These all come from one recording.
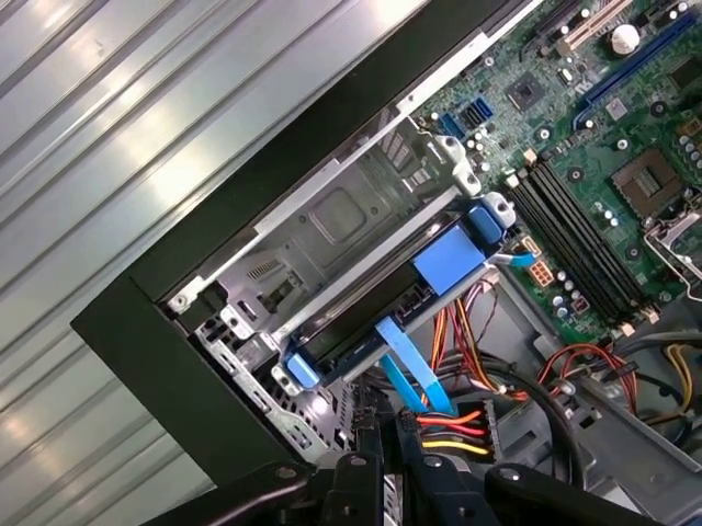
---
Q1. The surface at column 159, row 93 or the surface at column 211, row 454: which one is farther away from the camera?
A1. The surface at column 159, row 93.

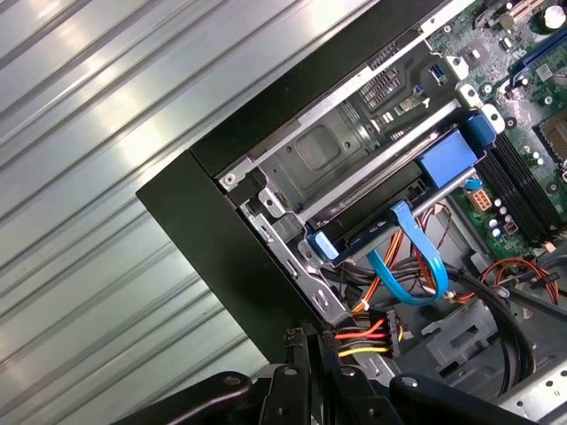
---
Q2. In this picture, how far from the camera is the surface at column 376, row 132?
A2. 35.0 cm.

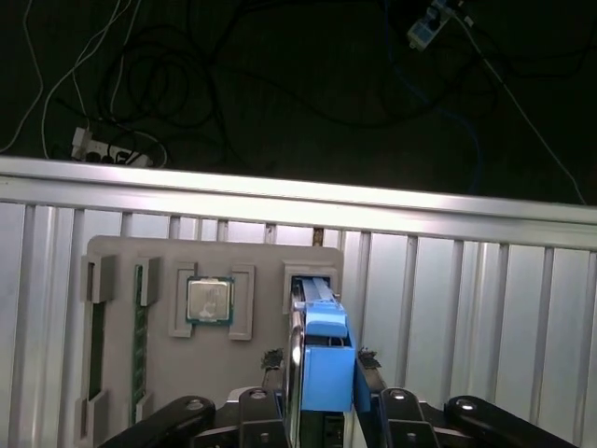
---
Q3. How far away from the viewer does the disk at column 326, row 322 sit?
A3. 15.4 cm.

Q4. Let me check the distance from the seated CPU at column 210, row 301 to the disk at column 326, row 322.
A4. 15.7 cm.

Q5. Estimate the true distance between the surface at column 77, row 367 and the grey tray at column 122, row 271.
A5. 9.1 cm.

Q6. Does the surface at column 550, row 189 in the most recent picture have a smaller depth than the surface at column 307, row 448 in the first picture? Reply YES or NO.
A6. NO.

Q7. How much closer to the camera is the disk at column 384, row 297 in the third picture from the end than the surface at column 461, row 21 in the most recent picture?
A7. 92.5 cm.

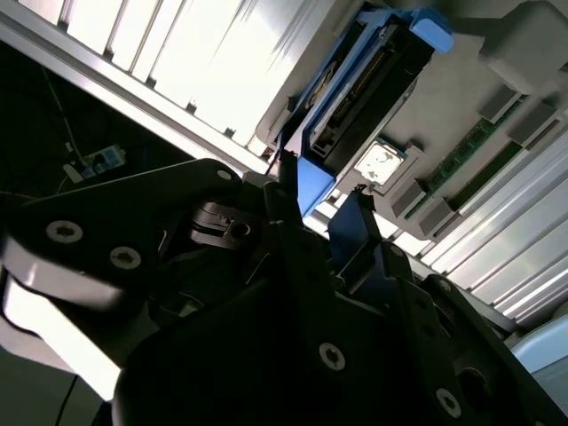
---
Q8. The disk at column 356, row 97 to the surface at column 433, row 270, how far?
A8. 29.7 cm.

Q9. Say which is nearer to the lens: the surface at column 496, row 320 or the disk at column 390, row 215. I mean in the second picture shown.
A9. The disk at column 390, row 215.

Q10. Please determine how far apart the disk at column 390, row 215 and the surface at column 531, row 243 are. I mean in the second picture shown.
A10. 24.0 cm.

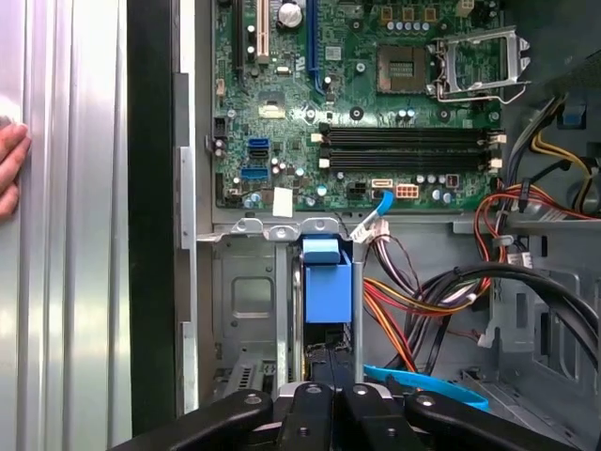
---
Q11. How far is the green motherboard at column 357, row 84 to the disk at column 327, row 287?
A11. 21.4 cm.

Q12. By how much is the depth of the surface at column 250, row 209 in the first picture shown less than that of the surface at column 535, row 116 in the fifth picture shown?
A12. 15.1 cm.

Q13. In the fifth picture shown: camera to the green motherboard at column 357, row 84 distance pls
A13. 32.2 cm.

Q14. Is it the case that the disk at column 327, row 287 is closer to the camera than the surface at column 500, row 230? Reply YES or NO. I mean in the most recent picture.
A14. YES.

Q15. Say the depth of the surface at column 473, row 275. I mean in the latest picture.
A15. 27.6 cm.

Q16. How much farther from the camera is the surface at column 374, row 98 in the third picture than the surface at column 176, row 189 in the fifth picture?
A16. 96.9 cm.

